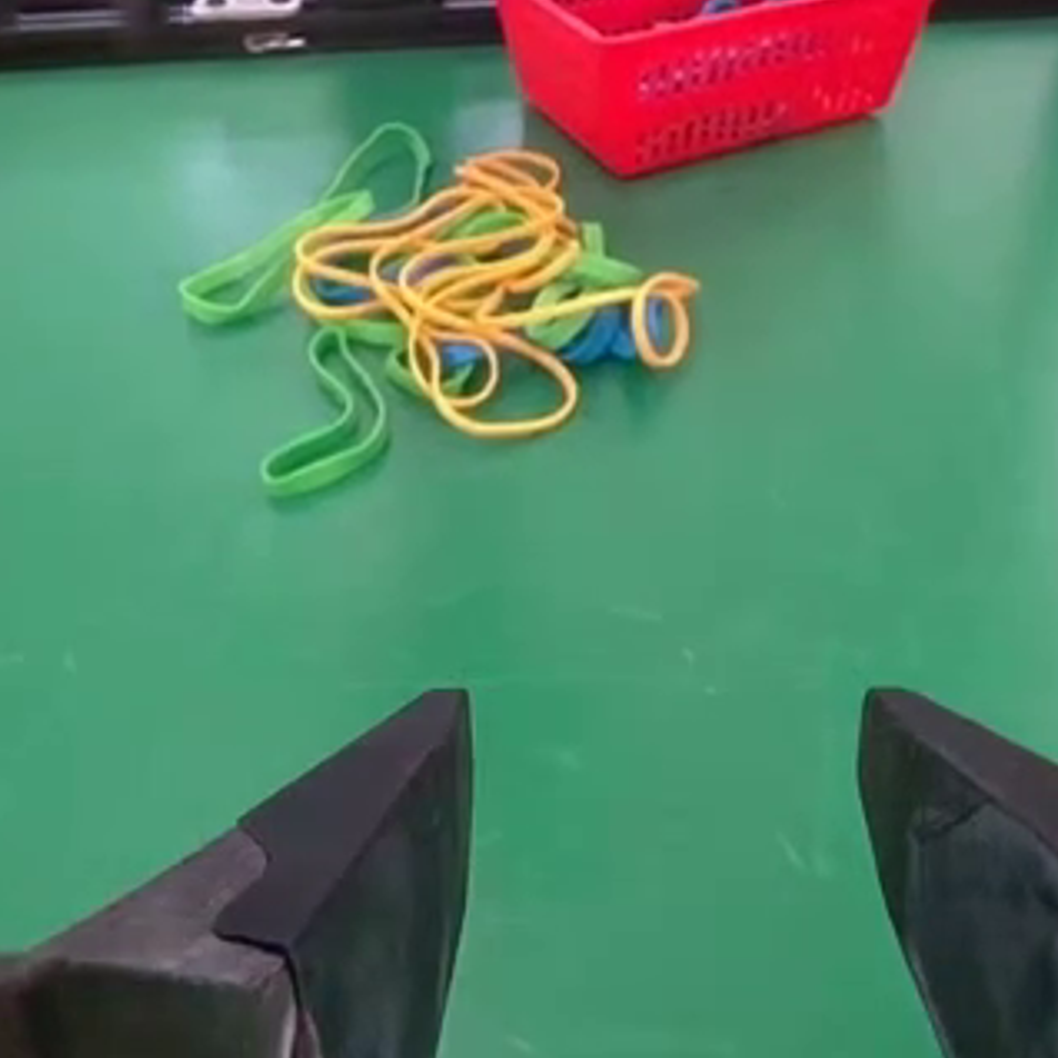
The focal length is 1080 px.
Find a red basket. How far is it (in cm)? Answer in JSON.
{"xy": [670, 84], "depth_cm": 37.7}
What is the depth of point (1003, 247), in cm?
36.3
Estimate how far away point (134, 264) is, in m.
0.370
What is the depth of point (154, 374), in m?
0.326
